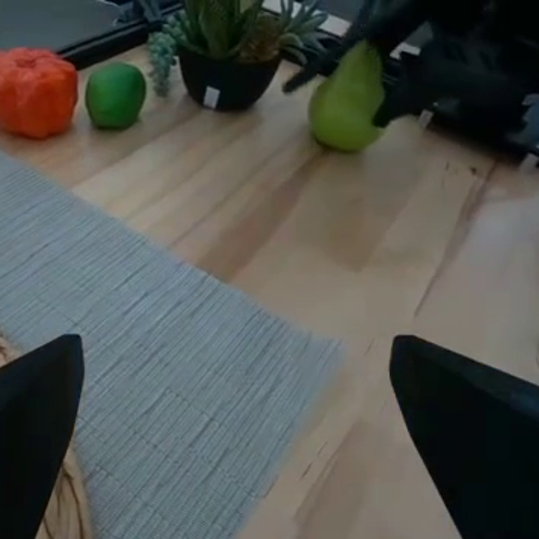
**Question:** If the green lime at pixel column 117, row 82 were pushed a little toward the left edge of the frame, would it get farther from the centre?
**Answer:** Yes

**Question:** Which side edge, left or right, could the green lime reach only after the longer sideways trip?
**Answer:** Right

